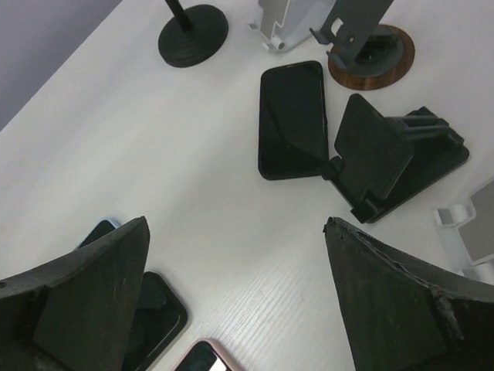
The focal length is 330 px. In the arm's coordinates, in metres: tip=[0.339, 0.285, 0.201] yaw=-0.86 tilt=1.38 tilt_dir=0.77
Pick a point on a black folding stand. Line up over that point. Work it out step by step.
Black folding stand: pixel (377, 154)
Spot straight below the gripper: (302, 293)
Error right in the picture ~ 0.078 m
Error up in the picture ~ 0.086 m
Picture right, in the arm's axes = (cos(yaw), sin(yaw)) = (cos(-0.86), sin(-0.86)) = (0.652, -0.758)
Picture up, in the arm's axes = (-sin(yaw), cos(yaw)) = (0.758, 0.652)
Move = error right * picture right + error up * picture up = 0.078 * (0.652, -0.758) + 0.086 * (0.758, 0.652) = (0.116, -0.003) m
Target = tip + move = (0.339, 0.285) + (0.116, -0.003) = (0.455, 0.282) m
Distance to move = sqrt(0.116**2 + (-0.003)**2) = 0.116 m
Lined up before the move (within 0.02 m)? 0.116 >= 0.02, so no
